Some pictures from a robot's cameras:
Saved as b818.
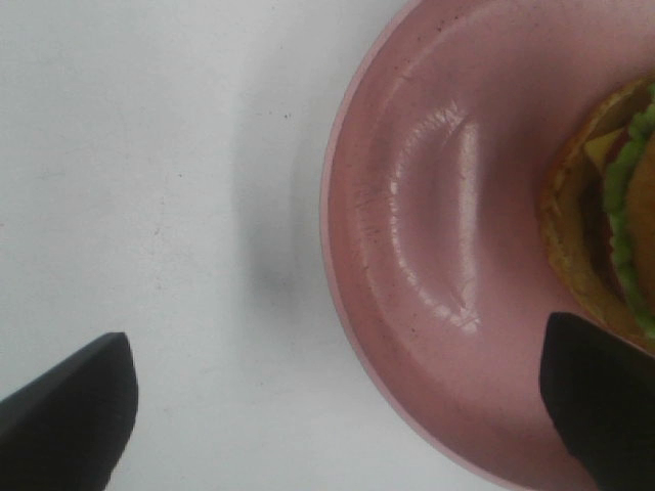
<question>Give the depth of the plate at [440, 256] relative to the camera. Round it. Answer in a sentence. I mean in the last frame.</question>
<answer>The camera depth at the plate at [440, 256] is 0.20 metres.</answer>
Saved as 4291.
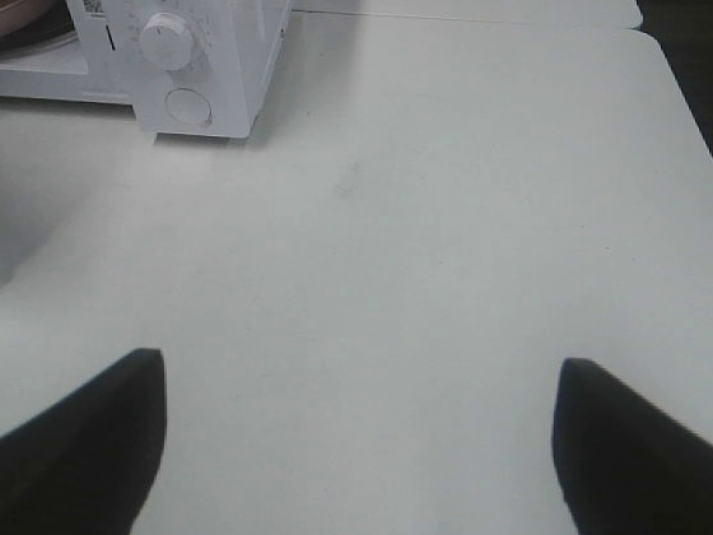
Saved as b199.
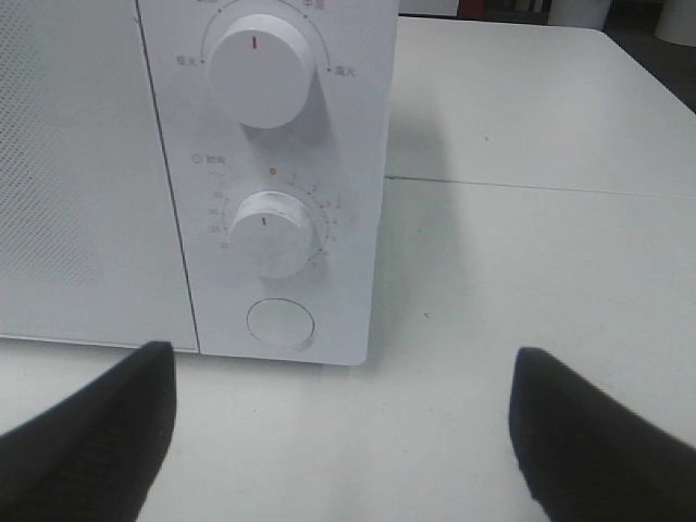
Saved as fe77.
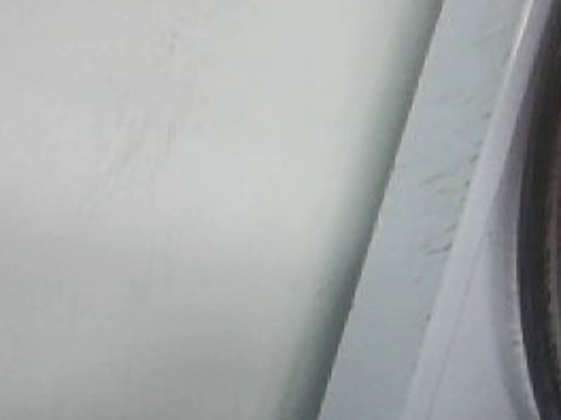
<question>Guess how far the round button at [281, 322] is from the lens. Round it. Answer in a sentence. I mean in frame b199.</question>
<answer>Relative to the camera, the round button at [281, 322] sits at a depth of 0.28 metres.</answer>
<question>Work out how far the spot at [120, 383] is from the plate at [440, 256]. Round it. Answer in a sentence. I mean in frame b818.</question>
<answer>Between the spot at [120, 383] and the plate at [440, 256], the distance is 0.13 metres.</answer>
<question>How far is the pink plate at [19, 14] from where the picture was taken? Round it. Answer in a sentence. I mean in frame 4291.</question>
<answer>The camera depth at the pink plate at [19, 14] is 0.53 metres.</answer>
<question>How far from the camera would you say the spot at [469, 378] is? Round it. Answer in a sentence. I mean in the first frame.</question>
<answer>In camera coordinates, the spot at [469, 378] has a depth of 0.21 metres.</answer>
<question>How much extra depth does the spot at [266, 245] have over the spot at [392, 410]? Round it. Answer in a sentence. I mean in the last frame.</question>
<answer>The depth of the spot at [266, 245] exceeds that of the spot at [392, 410] by 0.05 metres.</answer>
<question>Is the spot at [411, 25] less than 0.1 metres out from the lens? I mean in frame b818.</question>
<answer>No.</answer>
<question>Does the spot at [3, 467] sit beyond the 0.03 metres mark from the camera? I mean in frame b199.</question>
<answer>Yes.</answer>
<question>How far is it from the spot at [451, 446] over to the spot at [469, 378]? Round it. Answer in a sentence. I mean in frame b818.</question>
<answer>From the spot at [451, 446] to the spot at [469, 378] it is 0.03 metres.</answer>
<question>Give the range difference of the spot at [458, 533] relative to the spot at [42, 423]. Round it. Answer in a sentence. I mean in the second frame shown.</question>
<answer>The difference in camera distance, the spot at [458, 533] minus the spot at [42, 423], is 0.25 metres.</answer>
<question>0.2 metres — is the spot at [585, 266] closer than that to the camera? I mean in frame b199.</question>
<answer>No.</answer>
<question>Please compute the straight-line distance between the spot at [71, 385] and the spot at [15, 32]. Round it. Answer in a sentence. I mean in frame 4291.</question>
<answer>The segment joining the spot at [71, 385] and the spot at [15, 32] has a length of 0.33 metres.</answer>
